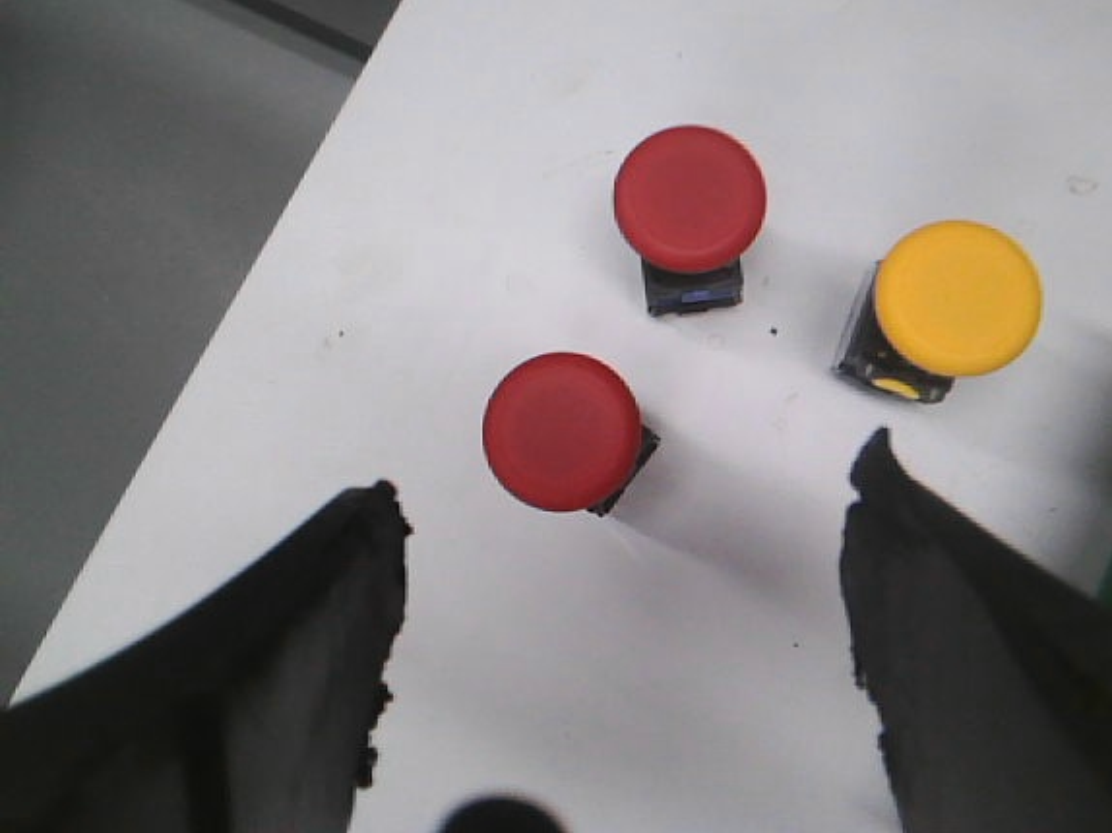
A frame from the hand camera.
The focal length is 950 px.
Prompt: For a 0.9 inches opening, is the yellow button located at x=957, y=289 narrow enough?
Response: no

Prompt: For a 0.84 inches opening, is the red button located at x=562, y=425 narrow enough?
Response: no

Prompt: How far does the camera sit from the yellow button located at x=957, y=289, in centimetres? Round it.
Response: approximately 23 centimetres

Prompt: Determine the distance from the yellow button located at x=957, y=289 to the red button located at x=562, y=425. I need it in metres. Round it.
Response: approximately 0.10 metres

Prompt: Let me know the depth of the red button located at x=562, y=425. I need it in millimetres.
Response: approximately 226 millimetres

